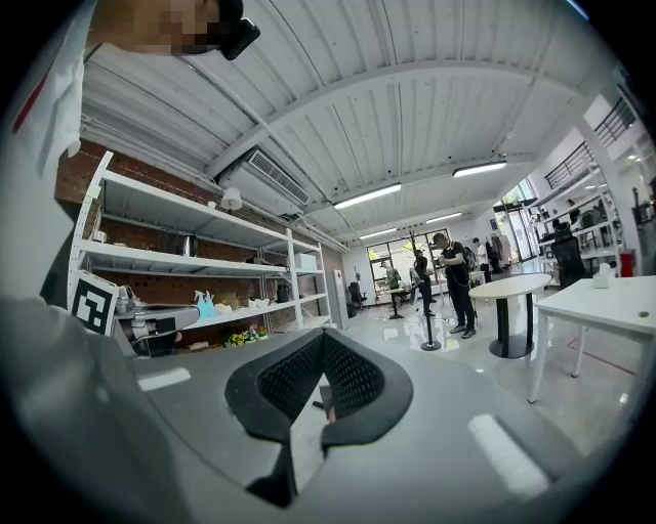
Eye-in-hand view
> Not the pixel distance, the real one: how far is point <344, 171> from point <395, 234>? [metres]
3.753 m
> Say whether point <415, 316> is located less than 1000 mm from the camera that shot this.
nope
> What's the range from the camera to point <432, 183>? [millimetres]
2741 mm
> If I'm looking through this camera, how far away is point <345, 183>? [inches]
101.8 in
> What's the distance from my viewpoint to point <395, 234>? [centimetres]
526.2 cm
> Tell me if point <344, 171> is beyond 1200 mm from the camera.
yep
